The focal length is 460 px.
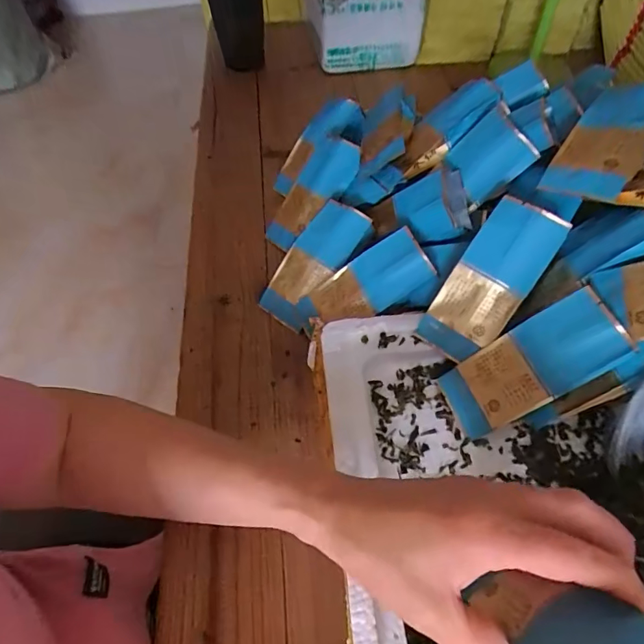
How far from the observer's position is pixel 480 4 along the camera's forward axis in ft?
2.409

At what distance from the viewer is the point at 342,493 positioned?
24.6 centimetres

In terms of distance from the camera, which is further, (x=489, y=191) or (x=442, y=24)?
(x=442, y=24)

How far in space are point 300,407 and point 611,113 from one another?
0.348 metres

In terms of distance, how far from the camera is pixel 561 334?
32.2cm

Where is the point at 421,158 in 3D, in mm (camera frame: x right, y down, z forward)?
(91, -149, 420)

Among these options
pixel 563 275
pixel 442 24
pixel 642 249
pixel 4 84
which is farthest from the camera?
pixel 4 84

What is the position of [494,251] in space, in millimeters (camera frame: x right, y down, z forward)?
(131, -53, 350)

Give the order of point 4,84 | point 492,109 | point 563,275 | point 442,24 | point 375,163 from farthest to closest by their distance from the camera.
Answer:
point 4,84 > point 442,24 > point 375,163 > point 492,109 > point 563,275

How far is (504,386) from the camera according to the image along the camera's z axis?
0.341 m

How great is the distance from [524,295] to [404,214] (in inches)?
5.10

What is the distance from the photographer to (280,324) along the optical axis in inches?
17.36

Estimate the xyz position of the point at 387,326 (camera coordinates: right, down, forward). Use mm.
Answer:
(54, 3, 381)

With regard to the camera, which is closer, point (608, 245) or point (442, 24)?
point (608, 245)

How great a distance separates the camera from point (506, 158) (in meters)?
0.382

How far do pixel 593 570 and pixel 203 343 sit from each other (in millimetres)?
337

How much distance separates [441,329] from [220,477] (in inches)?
7.94

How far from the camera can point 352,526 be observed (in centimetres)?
22.9

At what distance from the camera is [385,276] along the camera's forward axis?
398mm

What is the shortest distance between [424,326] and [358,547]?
0.195 meters

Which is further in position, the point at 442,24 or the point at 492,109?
the point at 442,24

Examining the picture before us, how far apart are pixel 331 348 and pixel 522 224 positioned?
172 millimetres

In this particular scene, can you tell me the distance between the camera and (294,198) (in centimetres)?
48.7
